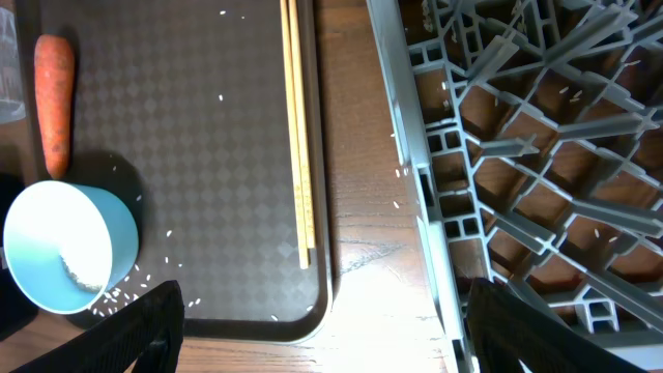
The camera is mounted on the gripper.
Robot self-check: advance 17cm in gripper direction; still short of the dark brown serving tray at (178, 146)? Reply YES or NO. YES
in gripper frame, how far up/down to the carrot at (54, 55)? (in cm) Up 5.2cm
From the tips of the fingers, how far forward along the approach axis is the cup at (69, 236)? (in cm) 21.1cm
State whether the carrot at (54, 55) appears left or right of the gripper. Left
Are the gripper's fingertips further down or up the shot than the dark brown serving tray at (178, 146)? Down
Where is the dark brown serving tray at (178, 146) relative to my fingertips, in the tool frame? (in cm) Left 14.2cm, then down 2.7cm, then forward 22.7cm
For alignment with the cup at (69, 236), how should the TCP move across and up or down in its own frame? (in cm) Left 26.3cm, then down 11.7cm
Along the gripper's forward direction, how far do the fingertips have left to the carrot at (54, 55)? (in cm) 25.7cm
